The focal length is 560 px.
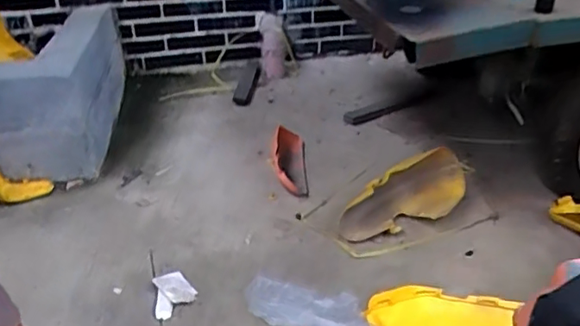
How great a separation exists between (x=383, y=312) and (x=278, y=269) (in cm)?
25.7

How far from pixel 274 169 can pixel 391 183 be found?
12.26 inches

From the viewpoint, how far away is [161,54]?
6.241 feet

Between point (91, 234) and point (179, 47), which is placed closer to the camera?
point (91, 234)

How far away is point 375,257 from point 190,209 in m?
0.48

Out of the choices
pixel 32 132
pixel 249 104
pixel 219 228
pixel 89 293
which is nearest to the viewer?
pixel 89 293

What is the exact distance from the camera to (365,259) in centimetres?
121.6

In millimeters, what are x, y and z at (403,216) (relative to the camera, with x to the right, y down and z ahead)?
(264, 125, 1312)

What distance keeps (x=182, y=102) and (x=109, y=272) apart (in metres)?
0.86

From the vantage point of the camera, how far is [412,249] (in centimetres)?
118.3

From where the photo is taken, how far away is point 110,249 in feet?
4.26

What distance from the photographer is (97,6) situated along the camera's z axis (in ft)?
6.00

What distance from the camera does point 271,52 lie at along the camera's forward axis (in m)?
1.86

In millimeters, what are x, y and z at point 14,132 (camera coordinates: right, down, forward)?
(-710, -79, 1454)

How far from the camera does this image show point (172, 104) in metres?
1.90

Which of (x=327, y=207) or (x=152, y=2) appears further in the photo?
(x=152, y=2)

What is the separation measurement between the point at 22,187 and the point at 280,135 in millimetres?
690

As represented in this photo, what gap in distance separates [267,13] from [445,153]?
0.81 m

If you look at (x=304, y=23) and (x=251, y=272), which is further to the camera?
(x=304, y=23)

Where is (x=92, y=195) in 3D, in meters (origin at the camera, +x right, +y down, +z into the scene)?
(-0.511, 0.084, 1.462)

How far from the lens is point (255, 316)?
1104 millimetres

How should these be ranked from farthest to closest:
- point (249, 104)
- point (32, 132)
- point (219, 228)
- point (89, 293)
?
1. point (249, 104)
2. point (32, 132)
3. point (219, 228)
4. point (89, 293)

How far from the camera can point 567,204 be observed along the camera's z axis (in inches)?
54.16
